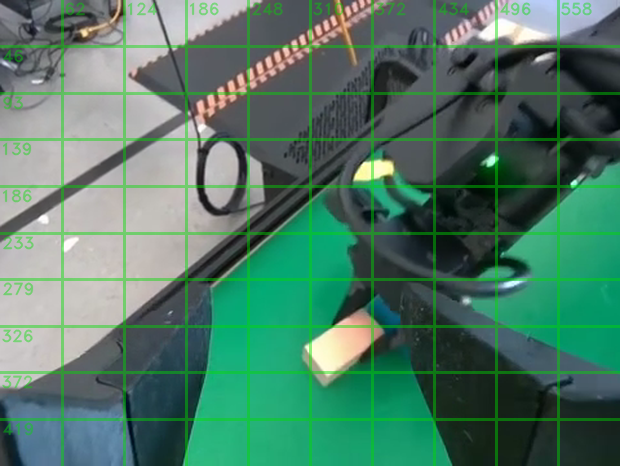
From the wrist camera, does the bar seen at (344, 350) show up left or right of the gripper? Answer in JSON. {"value": "right"}
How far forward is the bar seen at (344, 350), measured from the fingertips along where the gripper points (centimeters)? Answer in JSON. {"value_cm": 18.1}
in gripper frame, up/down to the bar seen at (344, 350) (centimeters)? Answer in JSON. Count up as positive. {"up_cm": -13.9}
